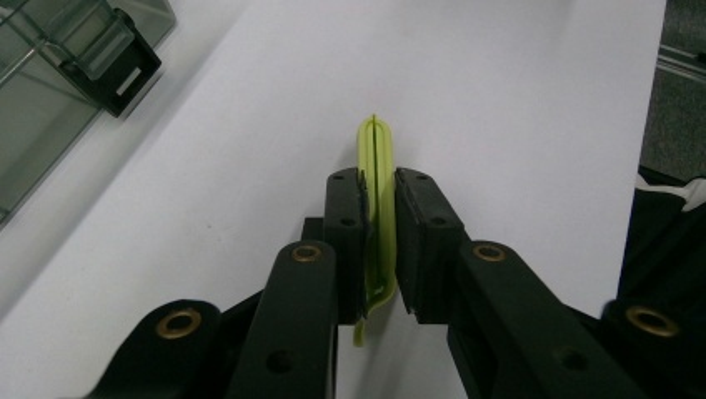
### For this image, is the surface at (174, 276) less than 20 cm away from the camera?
yes

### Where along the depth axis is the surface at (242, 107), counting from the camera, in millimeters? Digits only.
134

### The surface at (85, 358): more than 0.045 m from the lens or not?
yes

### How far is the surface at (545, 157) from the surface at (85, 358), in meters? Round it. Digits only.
0.16

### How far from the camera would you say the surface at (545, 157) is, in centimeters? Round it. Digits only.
13

